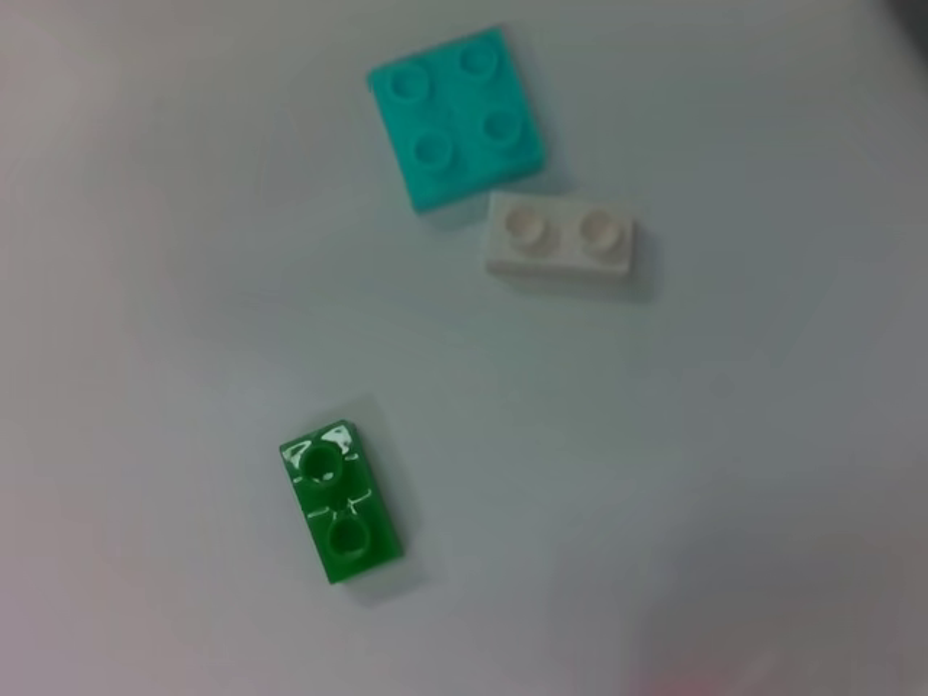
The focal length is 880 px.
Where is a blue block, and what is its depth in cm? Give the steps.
Pixel: (456, 112)
Edges: (432, 48), (483, 189)
Span in the image = sqrt((483 - 432)**2 + (189 - 48)**2) = 150 px
True span ~ 3.4 cm
Depth = focal length * true span / span in the image = 880 * 3.4 / 150 = 19.9 cm
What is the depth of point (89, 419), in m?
0.195
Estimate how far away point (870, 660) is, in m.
0.182
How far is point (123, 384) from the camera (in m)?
0.196
